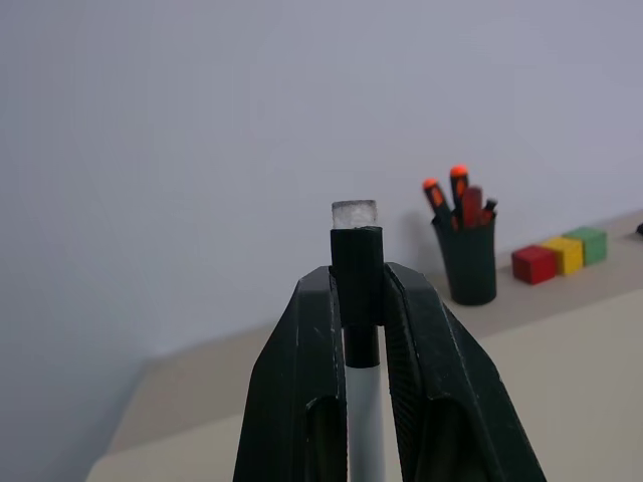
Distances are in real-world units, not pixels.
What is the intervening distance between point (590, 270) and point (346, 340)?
0.572 metres

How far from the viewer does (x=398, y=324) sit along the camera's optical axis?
7.9 centimetres

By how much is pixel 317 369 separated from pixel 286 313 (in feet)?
0.060

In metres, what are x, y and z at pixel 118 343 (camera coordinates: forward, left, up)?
(0.597, 0.303, -0.156)

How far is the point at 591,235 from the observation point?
21.44 inches

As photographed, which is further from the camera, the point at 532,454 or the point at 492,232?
the point at 492,232

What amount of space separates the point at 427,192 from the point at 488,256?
0.115 meters

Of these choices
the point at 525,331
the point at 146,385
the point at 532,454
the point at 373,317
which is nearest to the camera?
the point at 532,454

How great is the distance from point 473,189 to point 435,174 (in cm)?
13.7

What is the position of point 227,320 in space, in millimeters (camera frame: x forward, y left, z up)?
(616, 141, -124)

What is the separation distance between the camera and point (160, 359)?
1.992 feet

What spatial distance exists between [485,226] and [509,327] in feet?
0.411

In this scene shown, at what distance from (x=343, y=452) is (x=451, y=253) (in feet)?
1.572

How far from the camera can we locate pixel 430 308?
7.7 centimetres

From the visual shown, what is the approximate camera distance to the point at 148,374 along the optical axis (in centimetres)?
57.4

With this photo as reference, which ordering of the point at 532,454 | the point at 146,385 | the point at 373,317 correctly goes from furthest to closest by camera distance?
the point at 146,385, the point at 373,317, the point at 532,454

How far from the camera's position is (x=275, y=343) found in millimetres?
71

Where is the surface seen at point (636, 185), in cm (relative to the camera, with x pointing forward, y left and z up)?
(66.6, -54.4, 9.5)

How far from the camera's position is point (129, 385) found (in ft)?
2.013

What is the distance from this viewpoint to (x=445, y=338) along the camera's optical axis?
0.226 ft

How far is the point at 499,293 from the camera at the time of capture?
1.790 feet

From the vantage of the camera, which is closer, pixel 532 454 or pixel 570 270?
pixel 532 454

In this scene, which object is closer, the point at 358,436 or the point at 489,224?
the point at 358,436
